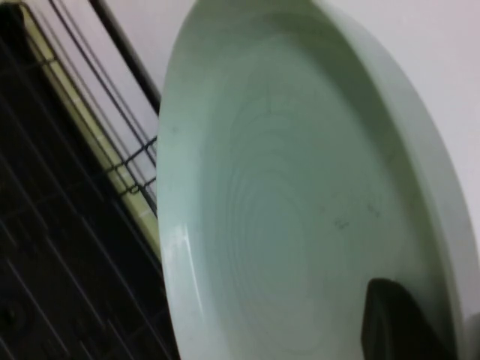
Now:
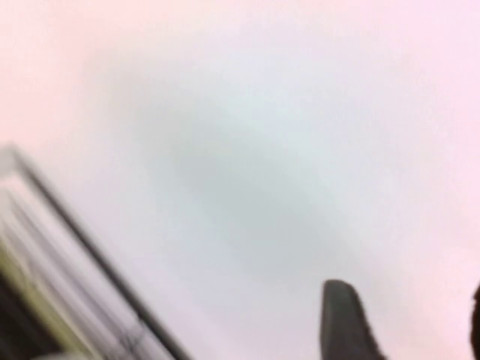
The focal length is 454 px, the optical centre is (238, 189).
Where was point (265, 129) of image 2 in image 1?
out of view
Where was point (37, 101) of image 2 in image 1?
out of view
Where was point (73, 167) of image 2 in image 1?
out of view
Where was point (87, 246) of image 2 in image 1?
[125, 60]
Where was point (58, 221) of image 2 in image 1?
[98, 26]
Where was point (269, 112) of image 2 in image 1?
out of view
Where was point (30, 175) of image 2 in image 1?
out of view
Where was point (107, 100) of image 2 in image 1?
out of view
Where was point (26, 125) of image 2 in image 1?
out of view
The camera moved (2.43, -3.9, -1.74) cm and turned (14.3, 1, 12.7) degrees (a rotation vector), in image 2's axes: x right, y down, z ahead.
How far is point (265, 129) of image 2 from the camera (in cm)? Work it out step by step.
Same point in image 1: out of view, so can't triangulate
Estimated depth: about 27.4 cm
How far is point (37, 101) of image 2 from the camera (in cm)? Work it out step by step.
Same point in image 1: out of view, so can't triangulate
Estimated depth: about 35.1 cm
